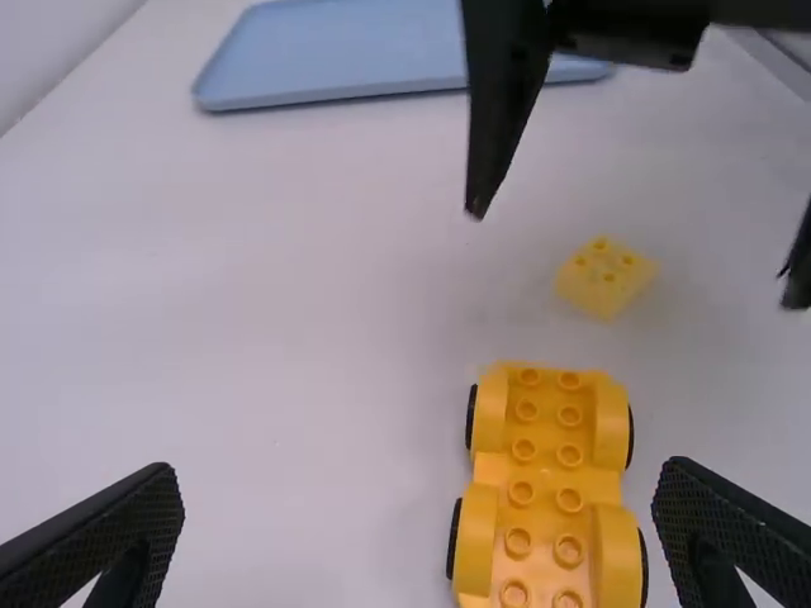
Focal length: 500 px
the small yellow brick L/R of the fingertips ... Right
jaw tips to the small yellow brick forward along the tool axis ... 15.2 cm
